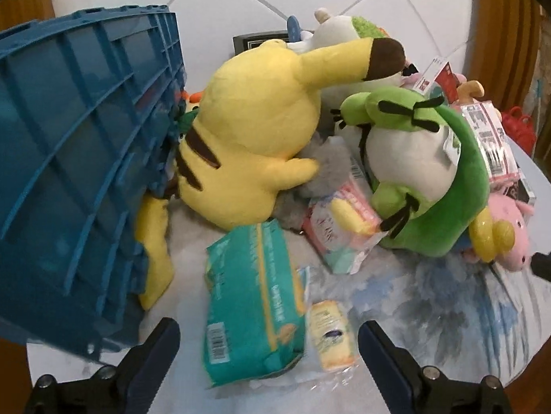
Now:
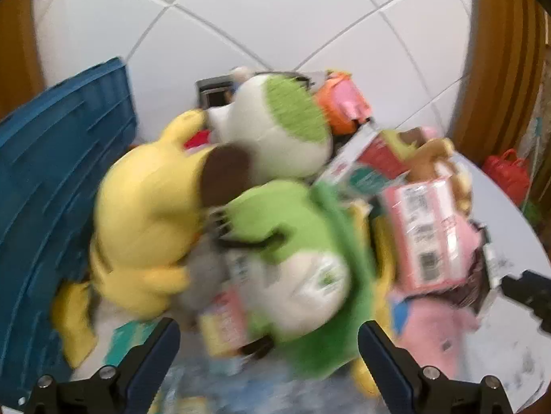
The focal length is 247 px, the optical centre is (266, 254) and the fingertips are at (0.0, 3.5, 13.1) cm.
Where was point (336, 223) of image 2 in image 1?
[446, 111]
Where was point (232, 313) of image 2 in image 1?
[358, 199]
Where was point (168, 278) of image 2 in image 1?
[292, 167]
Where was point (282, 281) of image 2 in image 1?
[426, 142]
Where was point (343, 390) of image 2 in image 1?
[446, 278]
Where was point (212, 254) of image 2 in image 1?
[334, 144]
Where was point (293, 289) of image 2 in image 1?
[435, 148]
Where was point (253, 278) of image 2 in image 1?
[395, 147]
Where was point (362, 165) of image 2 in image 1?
[437, 84]
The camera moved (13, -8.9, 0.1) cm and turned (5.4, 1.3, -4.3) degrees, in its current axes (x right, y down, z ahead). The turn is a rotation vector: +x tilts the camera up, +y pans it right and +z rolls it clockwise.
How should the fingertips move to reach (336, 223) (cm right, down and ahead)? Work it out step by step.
Match in image 1: (446, 111)
Lens distortion: too large to triangulate
Depth by eye ~ 18.0 cm
Right of the camera ~ 5.3 cm
Down from the camera ~ -2.4 cm
Offset = (right, down, depth) - fingertips = (5.3, -2.4, 18.0) - (0.0, 3.5, 13.1) = (5.3, -5.9, 4.9) cm
Between the fingers? no
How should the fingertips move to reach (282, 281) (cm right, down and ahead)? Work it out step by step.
Match in image 1: (426, 142)
Lens distortion: too large to triangulate
Depth by eye ~ 17.3 cm
Right of the camera = (x - centre x) * depth / focal length = (282 - 266) * 17.3 / 247 = 1.1 cm
Down from the camera = (y - centre y) * depth / focal length = (281 - 254) * 17.3 / 247 = 1.9 cm
Offset = (right, down, depth) - fingertips = (1.1, 1.9, 17.3) - (0.0, 3.5, 13.1) = (1.1, -1.6, 4.2) cm
Between the fingers? no
